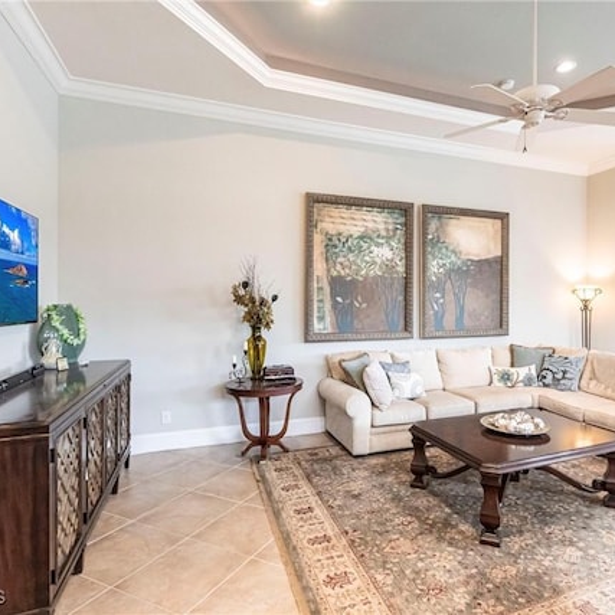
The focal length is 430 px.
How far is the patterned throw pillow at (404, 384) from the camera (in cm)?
416.2
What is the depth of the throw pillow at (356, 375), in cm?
415.2
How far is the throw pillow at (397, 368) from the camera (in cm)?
425.0
